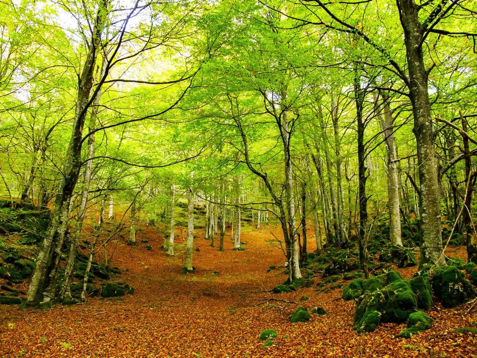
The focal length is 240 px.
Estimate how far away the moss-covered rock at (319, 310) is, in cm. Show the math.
Edge pixels: (310, 311), (327, 313)
Physical size ≈ 42.1 cm
Apparent size = √((327 - 310)² + (313 - 311)²) = 17 px
Distance from the camera = focal length × physical size / apparent size = 240 × 42.1 / 17 = 594.4 cm
